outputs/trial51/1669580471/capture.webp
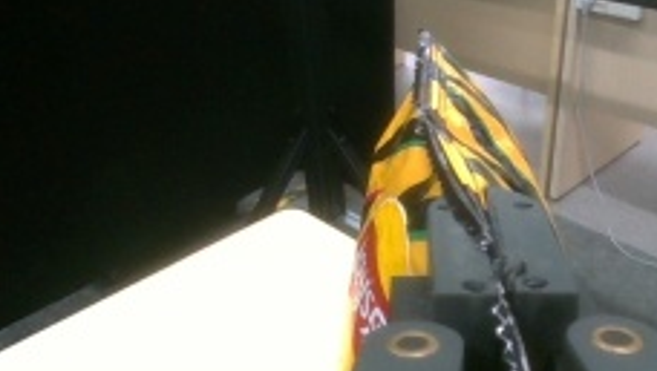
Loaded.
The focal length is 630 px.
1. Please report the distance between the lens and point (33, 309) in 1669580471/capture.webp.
1390 mm
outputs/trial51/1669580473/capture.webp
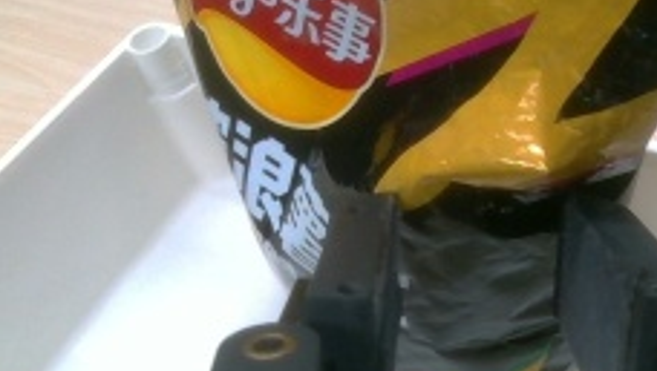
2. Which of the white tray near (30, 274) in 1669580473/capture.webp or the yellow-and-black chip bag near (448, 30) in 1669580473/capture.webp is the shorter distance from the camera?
The yellow-and-black chip bag
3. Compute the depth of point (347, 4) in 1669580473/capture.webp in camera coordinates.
96 mm
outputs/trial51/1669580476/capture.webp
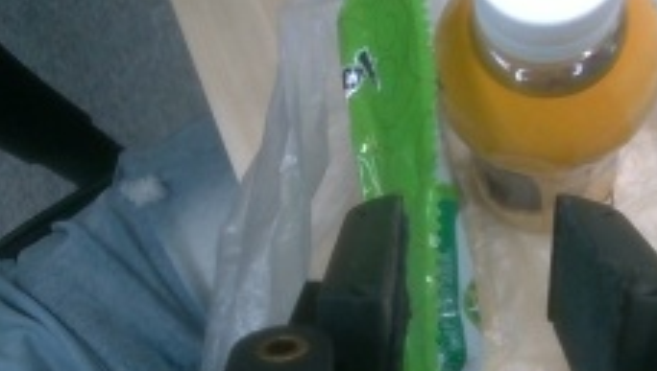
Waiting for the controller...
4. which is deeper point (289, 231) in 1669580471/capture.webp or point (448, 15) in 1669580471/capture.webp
Point (448, 15) in 1669580471/capture.webp
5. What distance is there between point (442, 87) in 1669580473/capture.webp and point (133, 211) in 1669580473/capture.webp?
230 mm
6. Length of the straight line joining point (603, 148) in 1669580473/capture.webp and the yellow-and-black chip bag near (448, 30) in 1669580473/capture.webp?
26 mm
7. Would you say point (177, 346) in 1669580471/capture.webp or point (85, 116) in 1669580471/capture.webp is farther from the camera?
Point (85, 116) in 1669580471/capture.webp
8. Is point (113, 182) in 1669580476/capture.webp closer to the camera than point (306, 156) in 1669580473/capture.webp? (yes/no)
No
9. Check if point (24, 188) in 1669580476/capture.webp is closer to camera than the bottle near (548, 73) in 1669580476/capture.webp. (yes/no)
No
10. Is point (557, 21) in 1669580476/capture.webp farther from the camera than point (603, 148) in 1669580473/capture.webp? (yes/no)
Yes
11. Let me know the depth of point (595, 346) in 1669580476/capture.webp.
77 mm
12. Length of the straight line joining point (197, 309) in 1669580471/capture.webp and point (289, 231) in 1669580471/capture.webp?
141 mm
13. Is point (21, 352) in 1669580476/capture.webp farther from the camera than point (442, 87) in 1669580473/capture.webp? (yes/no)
Yes
